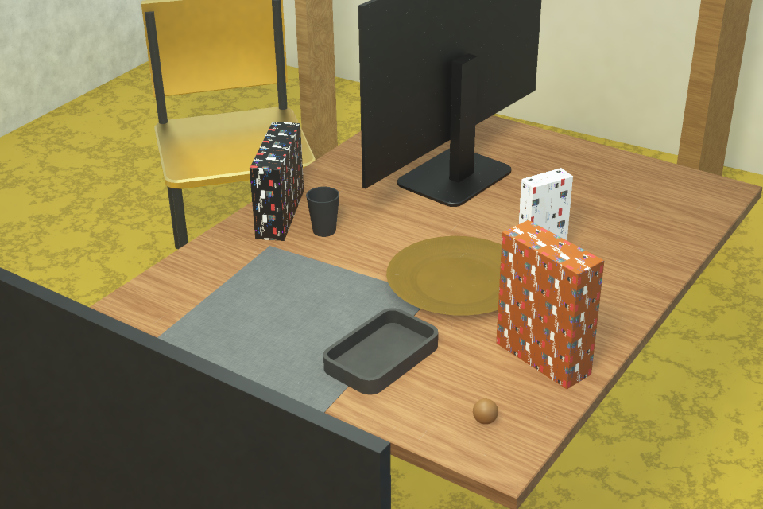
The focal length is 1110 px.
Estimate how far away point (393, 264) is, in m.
2.085
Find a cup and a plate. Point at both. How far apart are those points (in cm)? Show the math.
Cup: at (323, 210), depth: about 216.7 cm
Plate: at (448, 275), depth: about 207.6 cm
Offset across the image: about 26.9 cm
Depth offset = 216.7 - 207.6 = 9.1 cm
Straight-line distance = sqrt(offset across the image^2 + depth offset^2) = sqrt(26.9^2 + 9.1^2) = 28.4 cm
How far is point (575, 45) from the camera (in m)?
4.239
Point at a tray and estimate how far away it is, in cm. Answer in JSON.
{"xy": [380, 351], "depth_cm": 188.4}
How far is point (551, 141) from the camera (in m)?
2.554
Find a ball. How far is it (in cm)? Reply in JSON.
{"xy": [485, 411], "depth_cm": 170.6}
